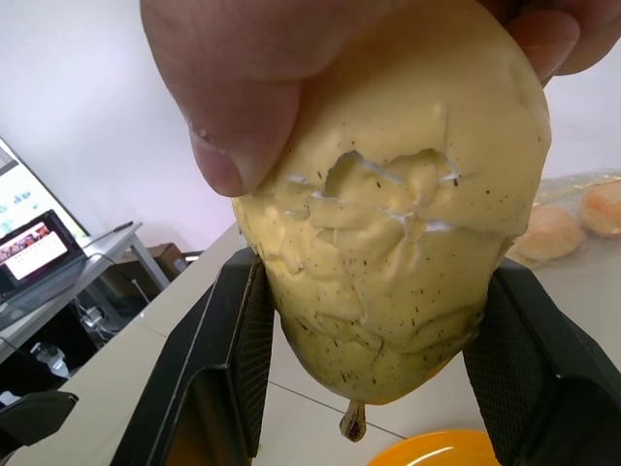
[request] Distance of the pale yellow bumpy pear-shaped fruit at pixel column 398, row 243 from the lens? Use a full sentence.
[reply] Along the camera's viewing axis, the pale yellow bumpy pear-shaped fruit at pixel column 398, row 243 is 60 mm out.
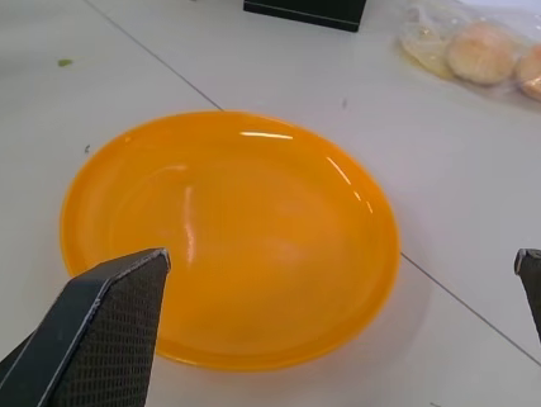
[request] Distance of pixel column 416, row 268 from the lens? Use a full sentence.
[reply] Along the camera's viewing axis, pixel column 416, row 268 is 323 mm out.
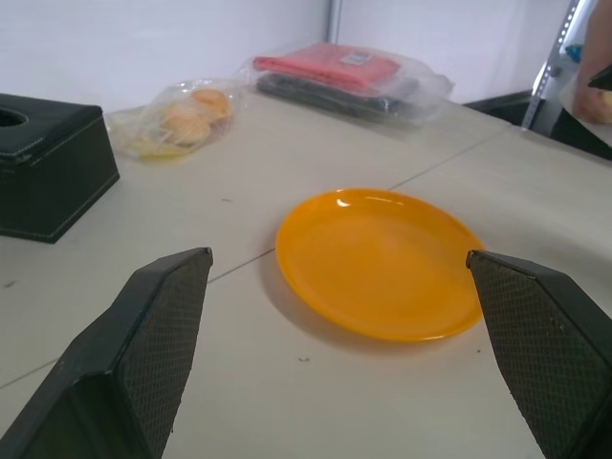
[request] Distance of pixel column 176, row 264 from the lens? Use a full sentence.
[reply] Along the camera's viewing axis, pixel column 176, row 264 is 82 mm out.
